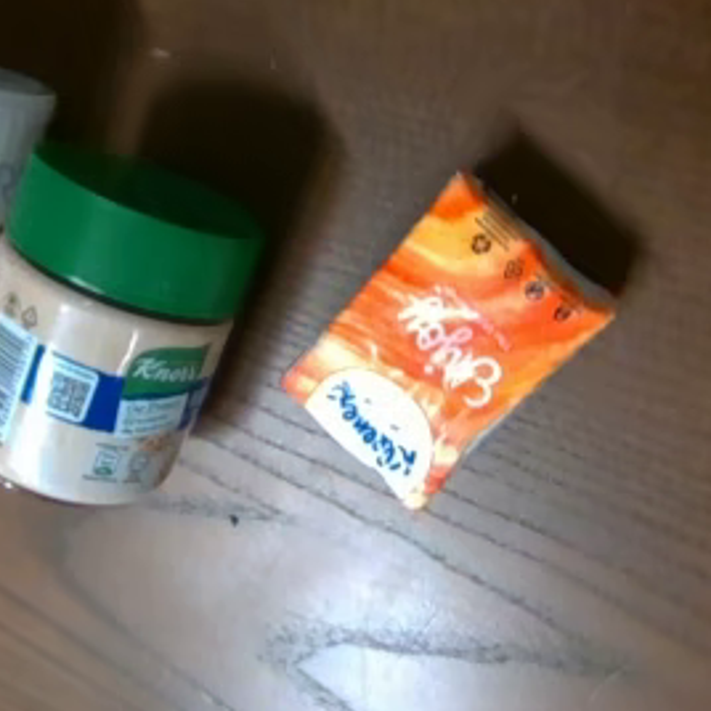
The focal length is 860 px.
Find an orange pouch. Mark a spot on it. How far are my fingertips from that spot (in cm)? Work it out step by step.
Where the fingertips would meet: pixel (276, 689), depth: about 9.5 cm
Orange pouch: pixel (473, 311), depth: about 20.6 cm
Forward = object depth - fingertip depth = 20.6 - 9.5 = 11.1 cm
Right of the fingertips: about 4.7 cm
Down from the fingertips: about -5.0 cm
Total distance = sqrt(forward^2 + right^2 + down^2) = sqrt(11.1^2 + 4.7^2 + (-5.0)^2) = 13.0 cm
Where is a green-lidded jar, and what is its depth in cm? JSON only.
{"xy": [123, 261], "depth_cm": 20.4}
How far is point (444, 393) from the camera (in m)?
0.212
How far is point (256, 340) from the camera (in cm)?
26.4
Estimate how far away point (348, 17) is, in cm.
23.5
